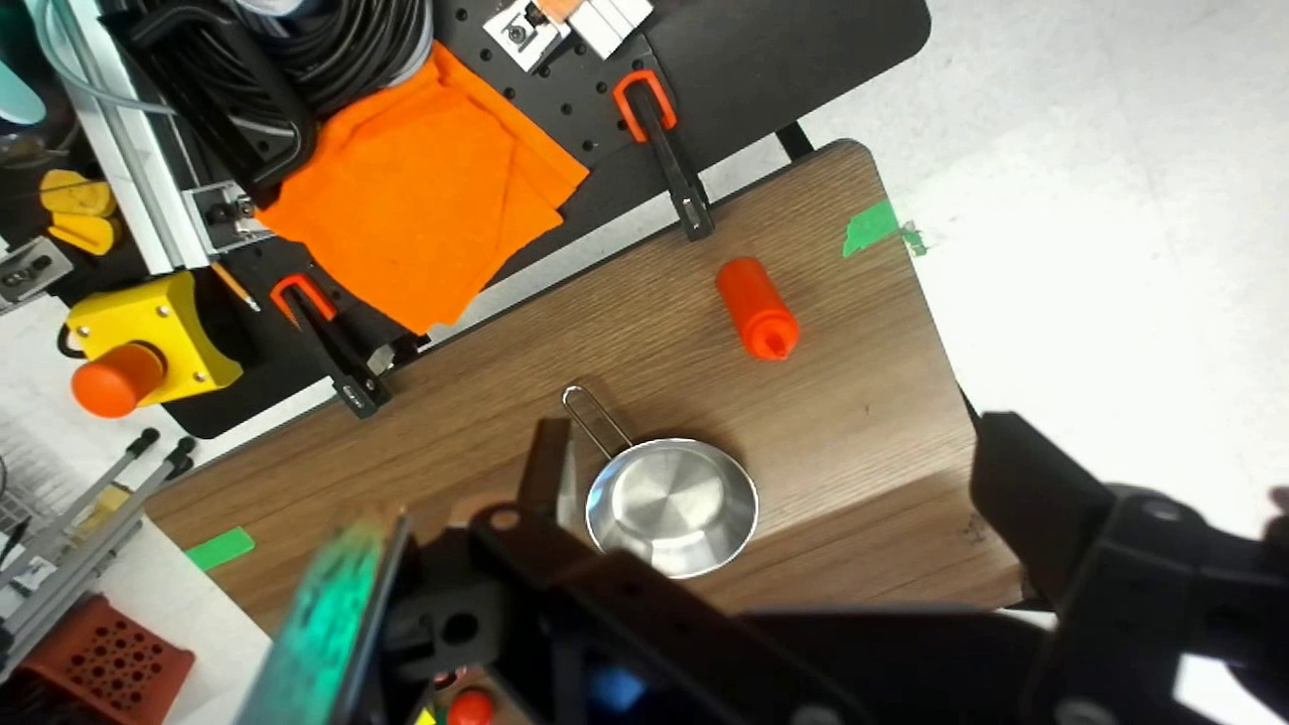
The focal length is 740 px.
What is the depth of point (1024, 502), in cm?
14.0
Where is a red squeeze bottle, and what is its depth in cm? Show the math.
Location: (767, 328)
Endpoints: (734, 322), (780, 298)
Size in the image = √((780 - 734)² + (322 - 298)²) = 52 px
True size ≈ 3.2 cm
Depth = focal length × true size / size in the image = 740 × 3.2 / 52 = 45.5 cm
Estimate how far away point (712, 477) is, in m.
0.595
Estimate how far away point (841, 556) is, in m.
0.640
